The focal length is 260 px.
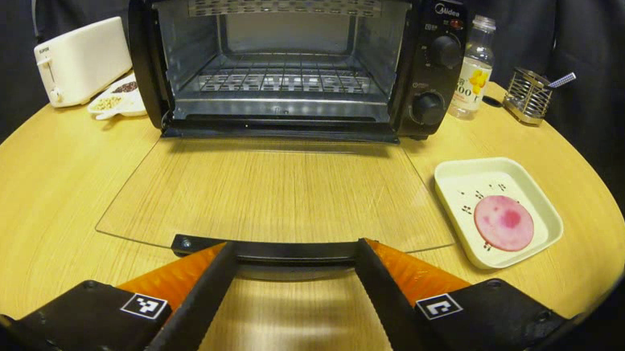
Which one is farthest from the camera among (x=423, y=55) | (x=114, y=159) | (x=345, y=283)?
(x=114, y=159)

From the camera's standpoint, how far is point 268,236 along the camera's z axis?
0.19 meters

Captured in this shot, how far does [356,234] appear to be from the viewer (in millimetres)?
194

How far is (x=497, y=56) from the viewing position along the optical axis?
1.805 ft

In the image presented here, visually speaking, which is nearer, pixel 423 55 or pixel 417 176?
pixel 423 55

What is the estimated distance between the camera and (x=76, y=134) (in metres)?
0.27

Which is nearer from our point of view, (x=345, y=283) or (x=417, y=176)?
(x=345, y=283)

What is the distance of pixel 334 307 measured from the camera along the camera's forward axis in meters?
0.15

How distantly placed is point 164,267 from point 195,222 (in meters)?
0.09

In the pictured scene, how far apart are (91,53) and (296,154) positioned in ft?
1.46

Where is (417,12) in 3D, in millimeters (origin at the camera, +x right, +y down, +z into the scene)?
(94, -154, 165)

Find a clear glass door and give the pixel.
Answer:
(270,193)

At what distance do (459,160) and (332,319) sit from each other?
0.774ft

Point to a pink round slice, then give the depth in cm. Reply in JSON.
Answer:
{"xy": [503, 222], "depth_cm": 19.3}

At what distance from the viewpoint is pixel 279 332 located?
133mm

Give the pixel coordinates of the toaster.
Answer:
(81, 62)

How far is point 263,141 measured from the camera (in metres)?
0.28

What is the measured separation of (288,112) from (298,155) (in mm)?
53

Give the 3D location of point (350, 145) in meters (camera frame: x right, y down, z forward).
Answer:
(0.042, -0.037, 0.280)

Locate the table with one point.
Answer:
(29, 197)

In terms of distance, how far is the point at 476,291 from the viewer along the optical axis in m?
0.08

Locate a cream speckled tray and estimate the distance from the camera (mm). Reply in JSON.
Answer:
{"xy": [454, 177], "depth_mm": 244}
